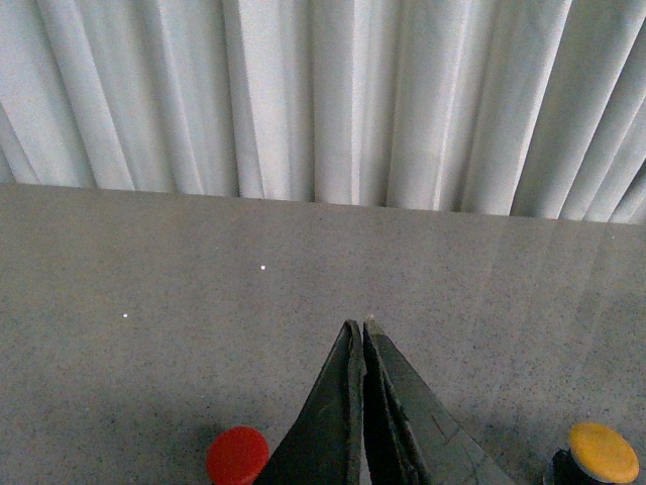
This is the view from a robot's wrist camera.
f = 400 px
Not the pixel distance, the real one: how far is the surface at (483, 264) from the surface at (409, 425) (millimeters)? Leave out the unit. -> 546
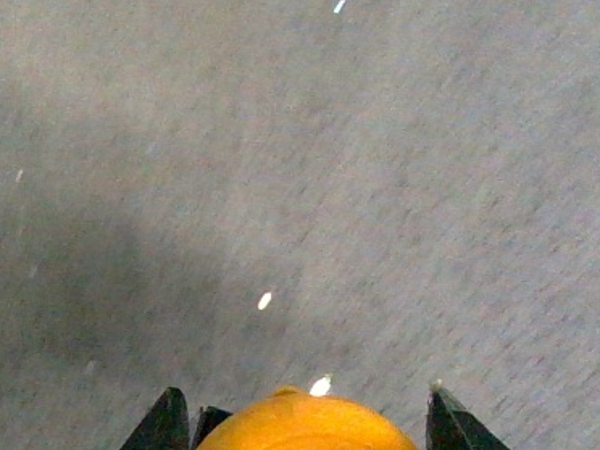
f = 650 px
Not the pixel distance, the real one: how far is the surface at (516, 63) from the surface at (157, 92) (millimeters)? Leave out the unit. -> 230
